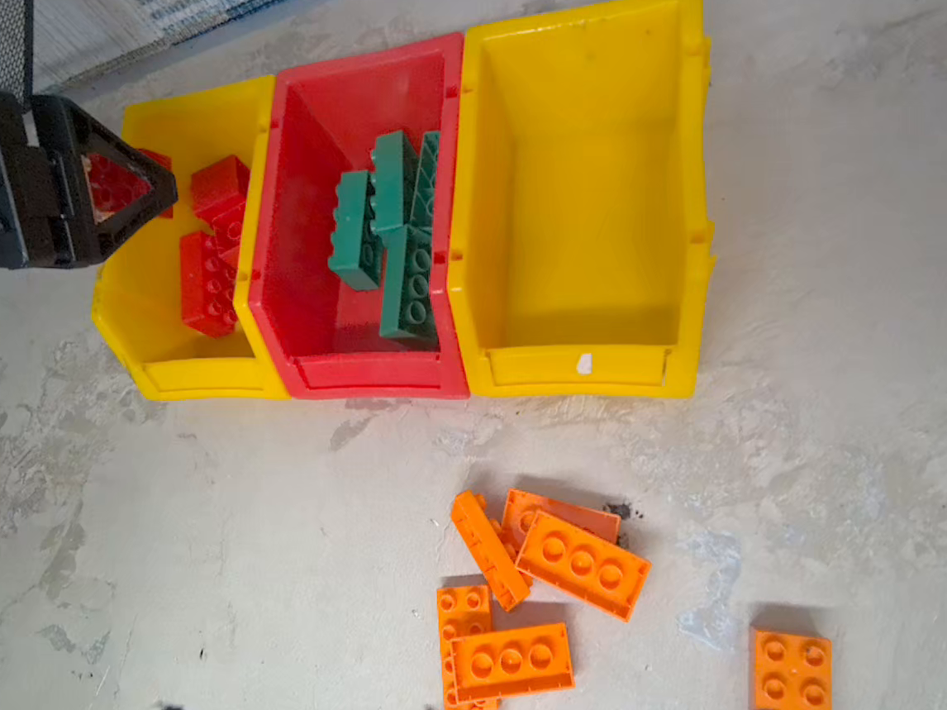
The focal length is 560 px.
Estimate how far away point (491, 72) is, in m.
0.310
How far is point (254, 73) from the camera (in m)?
0.454
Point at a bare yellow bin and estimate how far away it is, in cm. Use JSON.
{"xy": [578, 230], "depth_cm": 34.4}
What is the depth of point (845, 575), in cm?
27.7
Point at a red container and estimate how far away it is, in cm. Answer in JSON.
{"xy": [341, 102], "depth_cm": 34.6}
